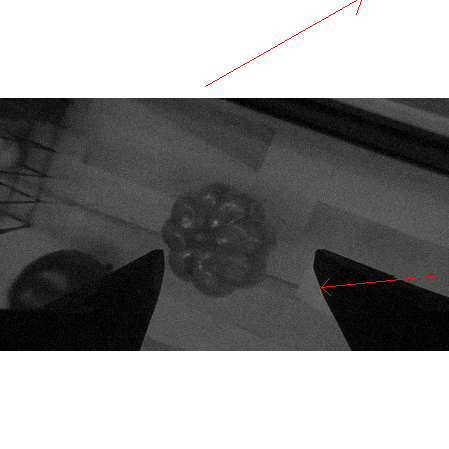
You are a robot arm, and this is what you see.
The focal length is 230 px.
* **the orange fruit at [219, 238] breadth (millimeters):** 70
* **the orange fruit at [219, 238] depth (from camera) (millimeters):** 141
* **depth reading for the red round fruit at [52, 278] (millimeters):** 165
